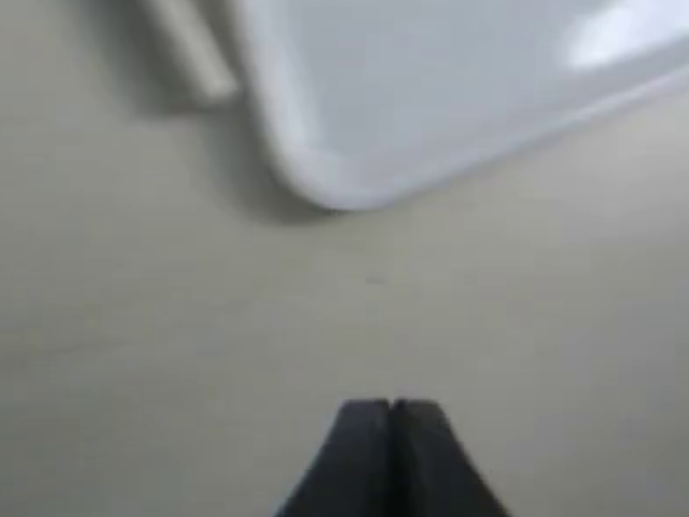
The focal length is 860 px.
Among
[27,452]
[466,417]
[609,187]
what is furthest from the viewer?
[609,187]

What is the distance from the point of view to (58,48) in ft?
0.841

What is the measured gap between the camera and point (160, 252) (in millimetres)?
271

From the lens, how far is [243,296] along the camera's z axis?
283 millimetres

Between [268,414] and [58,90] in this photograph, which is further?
[268,414]

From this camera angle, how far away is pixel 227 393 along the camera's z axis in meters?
0.282

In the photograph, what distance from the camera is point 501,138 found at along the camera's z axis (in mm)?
319

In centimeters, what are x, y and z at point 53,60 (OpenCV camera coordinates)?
(-8.4, -5.7, 25.6)

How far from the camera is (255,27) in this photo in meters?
0.277

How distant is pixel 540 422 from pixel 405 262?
0.089 meters

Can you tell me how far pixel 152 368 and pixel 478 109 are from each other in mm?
148

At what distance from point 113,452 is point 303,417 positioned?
0.202 feet

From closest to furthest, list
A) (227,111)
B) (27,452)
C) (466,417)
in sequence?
(27,452) < (227,111) < (466,417)

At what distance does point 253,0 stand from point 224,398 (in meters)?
0.127

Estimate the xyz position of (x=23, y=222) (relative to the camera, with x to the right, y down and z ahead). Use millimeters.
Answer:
(-91, -10, 254)

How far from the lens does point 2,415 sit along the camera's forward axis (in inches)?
9.94

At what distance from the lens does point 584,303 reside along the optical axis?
34.6 centimetres

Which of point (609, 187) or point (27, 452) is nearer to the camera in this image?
point (27, 452)

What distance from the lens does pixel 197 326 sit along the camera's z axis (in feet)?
0.907

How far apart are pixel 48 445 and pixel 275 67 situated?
134mm

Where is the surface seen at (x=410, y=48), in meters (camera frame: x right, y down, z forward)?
(0.023, -0.075, 0.304)

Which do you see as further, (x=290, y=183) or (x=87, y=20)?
(x=290, y=183)
